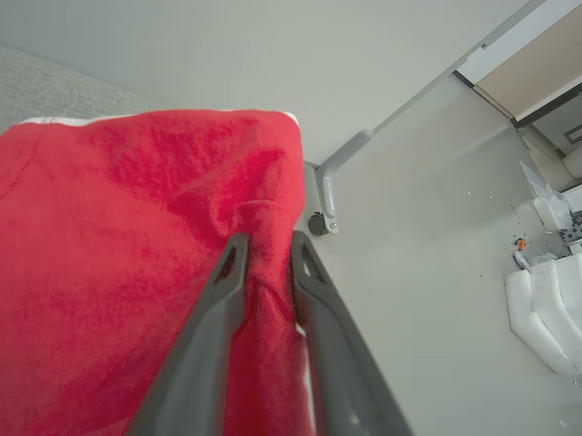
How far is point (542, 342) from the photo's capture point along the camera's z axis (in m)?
1.19

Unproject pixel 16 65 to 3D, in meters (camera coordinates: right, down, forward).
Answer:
(-0.190, -0.107, 0.182)

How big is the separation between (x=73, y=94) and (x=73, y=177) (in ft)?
0.35

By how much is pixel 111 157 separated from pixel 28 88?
4.22 inches

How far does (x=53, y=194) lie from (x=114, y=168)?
0.099 feet

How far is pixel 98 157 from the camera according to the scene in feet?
0.47

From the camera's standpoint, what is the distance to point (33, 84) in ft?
0.60

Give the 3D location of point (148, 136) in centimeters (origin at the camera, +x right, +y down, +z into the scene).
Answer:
(-7.2, -4.2, 14.5)

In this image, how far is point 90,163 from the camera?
14.1cm

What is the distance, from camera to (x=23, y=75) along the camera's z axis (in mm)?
181

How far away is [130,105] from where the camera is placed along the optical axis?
23.1 centimetres

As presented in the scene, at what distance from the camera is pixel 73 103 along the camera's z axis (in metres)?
0.19

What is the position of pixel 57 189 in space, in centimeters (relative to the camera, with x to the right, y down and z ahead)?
(-11.1, -1.4, 13.1)

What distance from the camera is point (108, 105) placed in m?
0.22

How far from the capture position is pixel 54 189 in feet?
0.43
